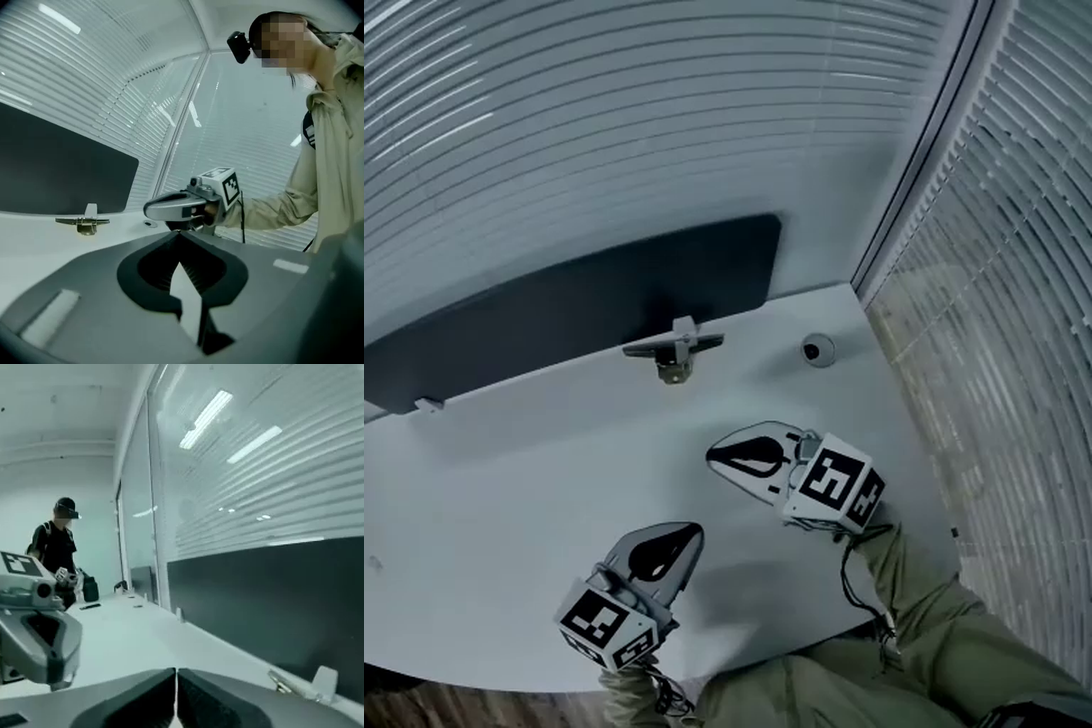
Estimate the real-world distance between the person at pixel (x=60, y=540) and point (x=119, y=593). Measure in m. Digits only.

0.70

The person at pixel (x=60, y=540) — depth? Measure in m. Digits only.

1.22

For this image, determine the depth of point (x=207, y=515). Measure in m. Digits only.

0.55

